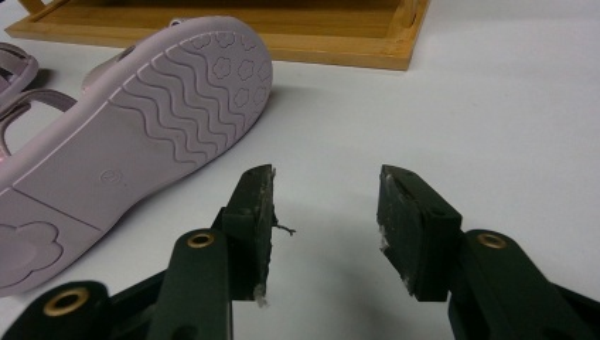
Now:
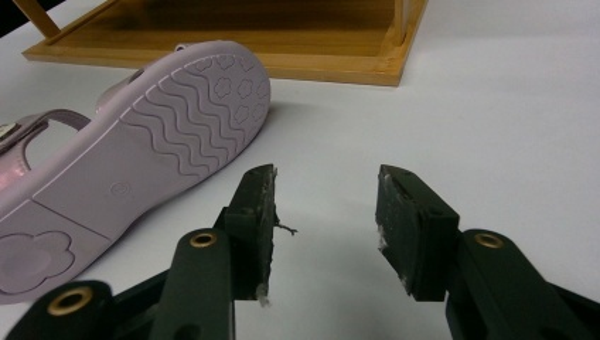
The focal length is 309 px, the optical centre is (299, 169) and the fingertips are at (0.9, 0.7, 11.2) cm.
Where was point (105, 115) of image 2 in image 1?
[93, 95]
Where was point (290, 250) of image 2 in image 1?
[291, 244]
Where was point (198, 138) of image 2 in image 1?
[195, 122]
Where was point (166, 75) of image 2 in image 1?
[160, 53]
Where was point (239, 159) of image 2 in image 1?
[239, 146]
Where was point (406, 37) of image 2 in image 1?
[416, 18]
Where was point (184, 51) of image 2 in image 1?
[180, 26]
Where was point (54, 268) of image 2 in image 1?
[41, 261]
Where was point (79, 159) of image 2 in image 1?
[65, 144]
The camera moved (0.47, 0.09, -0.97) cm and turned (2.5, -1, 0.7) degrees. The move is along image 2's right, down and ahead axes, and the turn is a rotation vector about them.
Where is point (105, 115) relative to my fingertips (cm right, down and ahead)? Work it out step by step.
Match in image 1: (93, 95)
Lens distortion: small
With the camera's turn undone = (93, 95) rotated by (-2.5, 1, -0.7) degrees = (102, 112)
Disparity in x = 102 - 105 = -3 px, too small to triangulate
Depth by eye ≈ 13.3 cm
Right of the camera = (x - centre x) * depth / focal length = (105 - 299) * 13.3 / 309 = -8.4 cm
Down from the camera = (y - centre y) * depth / focal length = (115 - 169) * 13.3 / 309 = -2.3 cm
Offset = (right, down, depth) - fingertips = (-8.4, -2.3, 13.3) - (0.9, 0.7, 11.2) = (-9.3, -3.0, 2.1) cm
Between the fingers? no
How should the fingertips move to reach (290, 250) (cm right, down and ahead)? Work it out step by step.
Match in image 1: (291, 244)
Lens distortion: small
With the camera's turn undone = (291, 244) rotated by (-2.5, 1, -0.7) degrees = (297, 258)
Disparity in y = 258 - 250 = 8 px, too small to triangulate
Depth by eye ≈ 14.5 cm
Right of the camera = (x - centre x) * depth / focal length = (290 - 299) * 14.5 / 309 = -0.4 cm
Down from the camera = (y - centre y) * depth / focal length = (250 - 169) * 14.5 / 309 = 3.8 cm
Offset = (right, down, depth) - fingertips = (-0.4, 3.8, 14.5) - (0.9, 0.7, 11.2) = (-1.3, 3.1, 3.3) cm
Between the fingers? no
